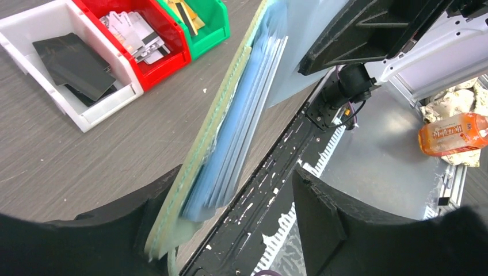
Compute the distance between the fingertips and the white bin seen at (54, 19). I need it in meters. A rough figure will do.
0.44
